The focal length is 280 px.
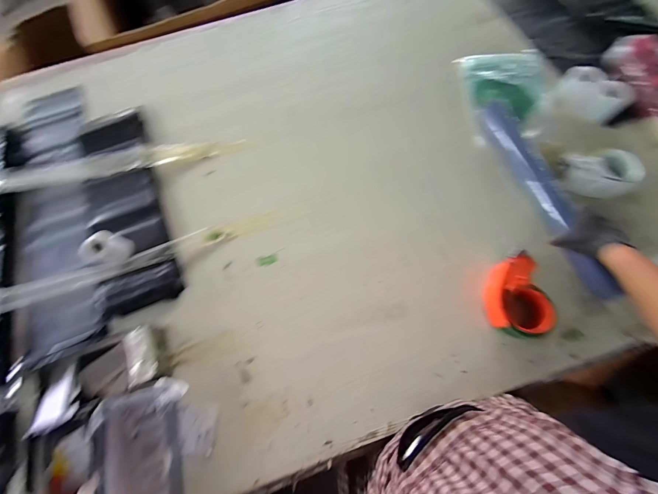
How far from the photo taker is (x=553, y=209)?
55.8 cm

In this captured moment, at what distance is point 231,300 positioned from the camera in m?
0.58

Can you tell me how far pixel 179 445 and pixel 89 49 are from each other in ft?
3.45

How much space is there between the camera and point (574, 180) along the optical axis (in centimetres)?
60.1

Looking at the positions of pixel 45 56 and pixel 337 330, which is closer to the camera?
pixel 337 330

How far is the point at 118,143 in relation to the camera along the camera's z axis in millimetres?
692

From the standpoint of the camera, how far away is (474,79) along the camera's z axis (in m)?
0.70

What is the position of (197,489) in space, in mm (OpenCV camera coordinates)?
(-219, 404, 471)

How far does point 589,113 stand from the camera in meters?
0.67

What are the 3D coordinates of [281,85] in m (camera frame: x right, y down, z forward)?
(-0.156, -0.527, 0.918)

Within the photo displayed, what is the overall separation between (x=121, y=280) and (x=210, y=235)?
0.20 m

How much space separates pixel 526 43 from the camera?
0.79 m

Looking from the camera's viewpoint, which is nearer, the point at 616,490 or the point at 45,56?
the point at 616,490

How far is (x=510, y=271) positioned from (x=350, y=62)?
69.7 cm

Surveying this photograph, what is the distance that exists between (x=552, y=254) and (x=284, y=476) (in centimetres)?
64.6

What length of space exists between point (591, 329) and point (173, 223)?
34.94 inches

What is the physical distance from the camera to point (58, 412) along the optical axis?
47.1cm

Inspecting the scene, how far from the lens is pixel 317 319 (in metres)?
0.56

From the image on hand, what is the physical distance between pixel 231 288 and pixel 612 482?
56.2 cm

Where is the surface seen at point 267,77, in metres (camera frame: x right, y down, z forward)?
(-0.199, -0.547, 0.912)

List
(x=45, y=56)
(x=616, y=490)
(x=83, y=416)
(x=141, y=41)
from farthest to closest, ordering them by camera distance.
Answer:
1. (x=45, y=56)
2. (x=141, y=41)
3. (x=83, y=416)
4. (x=616, y=490)

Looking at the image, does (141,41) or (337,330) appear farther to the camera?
(141,41)

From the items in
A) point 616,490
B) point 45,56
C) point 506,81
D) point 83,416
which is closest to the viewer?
point 616,490
